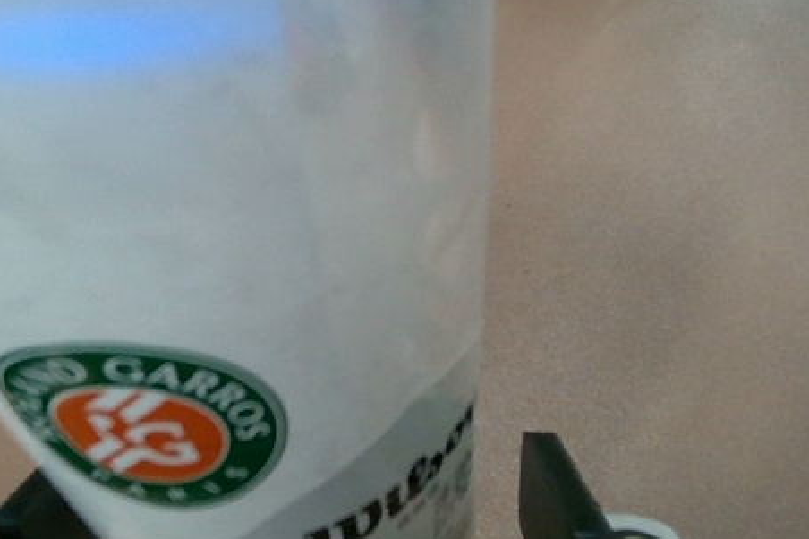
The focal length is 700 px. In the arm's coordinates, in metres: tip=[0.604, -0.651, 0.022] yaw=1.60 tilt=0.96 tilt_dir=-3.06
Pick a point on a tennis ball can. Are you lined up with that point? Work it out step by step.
Tennis ball can: at (138, 42)
Where the gripper would land if it went straight down: (330, 519)
Error right in the picture ≈ 0.004 m
Error up in the picture ≈ -0.032 m, after correcting for the viewing angle (in raw pixels, the point is above the landing spot)
Picture right, in the arm's axes = (cos(yaw), sin(yaw)) = (cos(1.60), sin(1.60)) = (-0.029, 1.000)
Picture up, in the arm's axes = (-sin(yaw), cos(yaw)) = (-1.000, -0.029)
Move = error right × picture right + error up × picture up = 0.004 × (-0.029, 1.000) + (-0.032) × (-1.000, -0.029) = (0.032, 0.005) m
New position = tip + move = (0.604, -0.651) + (0.032, 0.005) = (0.636, -0.646) m
Length of the move = √(0.032² + 0.005²) = 0.032 m
Lined up (within 0.02 m)? 0.032 ≥ 0.02, so no
